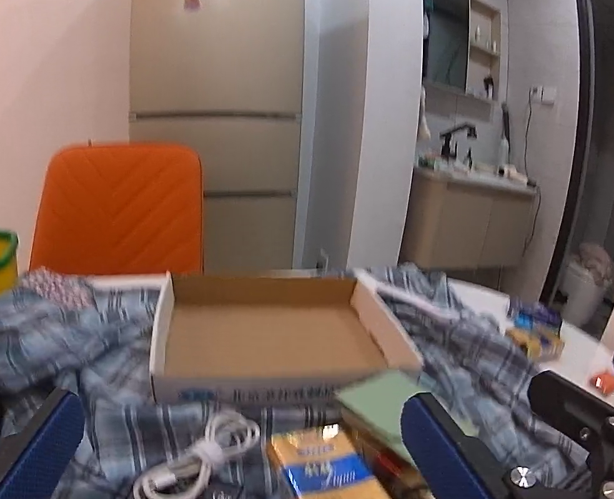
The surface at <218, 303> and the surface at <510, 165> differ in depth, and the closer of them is the surface at <218, 303>.
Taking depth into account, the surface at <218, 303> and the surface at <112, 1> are 148.1cm apart.
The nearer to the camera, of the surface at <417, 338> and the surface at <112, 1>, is the surface at <417, 338>.
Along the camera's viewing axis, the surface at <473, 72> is 182.6cm out.
